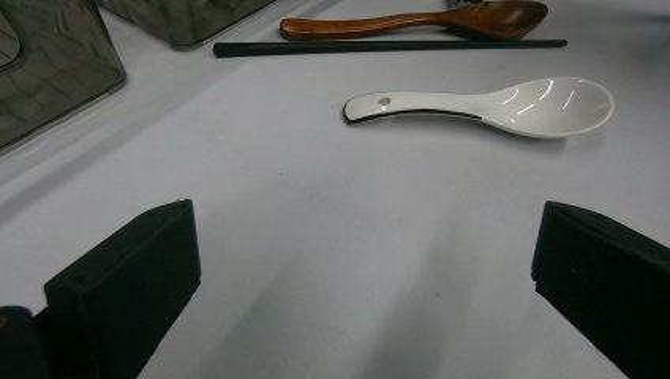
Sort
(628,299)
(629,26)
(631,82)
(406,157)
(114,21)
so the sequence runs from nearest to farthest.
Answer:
(628,299) → (406,157) → (114,21) → (631,82) → (629,26)

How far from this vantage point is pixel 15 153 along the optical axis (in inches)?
5.68

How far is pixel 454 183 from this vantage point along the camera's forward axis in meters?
0.161

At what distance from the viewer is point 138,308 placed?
61 mm

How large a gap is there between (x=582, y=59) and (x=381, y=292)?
0.232 m

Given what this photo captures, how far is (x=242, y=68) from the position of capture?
0.632ft

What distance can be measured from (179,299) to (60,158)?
0.117 m

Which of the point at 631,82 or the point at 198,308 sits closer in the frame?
the point at 198,308

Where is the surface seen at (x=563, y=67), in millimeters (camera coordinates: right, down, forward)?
(154, -83, 230)

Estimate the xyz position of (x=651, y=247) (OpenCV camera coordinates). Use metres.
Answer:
(0.058, 0.011, 0.062)

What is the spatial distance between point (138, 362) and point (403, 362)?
0.083 meters

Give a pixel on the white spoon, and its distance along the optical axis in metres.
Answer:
(489, 108), 0.178 metres

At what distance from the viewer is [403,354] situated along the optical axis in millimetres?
116

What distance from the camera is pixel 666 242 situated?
0.503 feet

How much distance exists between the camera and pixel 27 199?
133 millimetres

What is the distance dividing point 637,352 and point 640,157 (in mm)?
175

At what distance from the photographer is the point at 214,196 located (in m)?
0.143

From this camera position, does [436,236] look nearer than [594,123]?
Yes
